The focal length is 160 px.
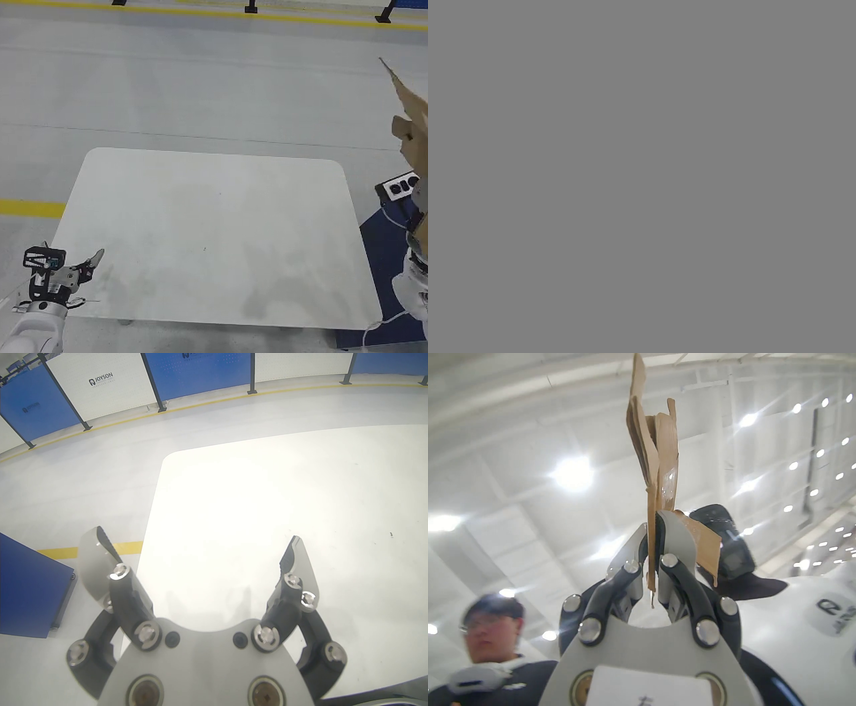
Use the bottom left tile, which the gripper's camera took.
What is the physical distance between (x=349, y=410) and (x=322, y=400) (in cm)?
40.6

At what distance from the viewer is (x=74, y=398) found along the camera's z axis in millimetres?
2452

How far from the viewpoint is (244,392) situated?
243.7 centimetres

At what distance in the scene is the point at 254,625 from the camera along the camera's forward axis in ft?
0.208

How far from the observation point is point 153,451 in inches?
76.15

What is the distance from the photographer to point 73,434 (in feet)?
9.202

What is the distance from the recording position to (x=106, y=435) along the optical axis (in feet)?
8.164

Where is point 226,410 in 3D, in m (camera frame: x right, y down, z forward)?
(0.262, -1.666, 2.193)

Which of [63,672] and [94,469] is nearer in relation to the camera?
[63,672]

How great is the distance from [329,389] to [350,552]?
3.198 metres

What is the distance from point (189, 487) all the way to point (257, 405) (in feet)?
8.061

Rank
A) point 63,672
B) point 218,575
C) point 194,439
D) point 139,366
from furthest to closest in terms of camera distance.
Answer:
point 139,366
point 194,439
point 63,672
point 218,575

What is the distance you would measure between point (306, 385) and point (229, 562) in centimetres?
336.0

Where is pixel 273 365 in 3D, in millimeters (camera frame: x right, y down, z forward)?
(931, -2345, 2115)

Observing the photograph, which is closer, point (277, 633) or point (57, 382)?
point (277, 633)

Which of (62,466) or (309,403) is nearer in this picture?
(309,403)

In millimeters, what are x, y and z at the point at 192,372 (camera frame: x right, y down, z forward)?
(-231, -2280, 2208)

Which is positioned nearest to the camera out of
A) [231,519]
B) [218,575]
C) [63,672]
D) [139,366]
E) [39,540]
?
[218,575]

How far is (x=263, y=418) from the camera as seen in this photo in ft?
6.270

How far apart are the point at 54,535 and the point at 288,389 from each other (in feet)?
11.683

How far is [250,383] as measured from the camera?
2.317 meters

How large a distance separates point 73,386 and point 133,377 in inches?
40.39

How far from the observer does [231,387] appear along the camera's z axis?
7.980ft
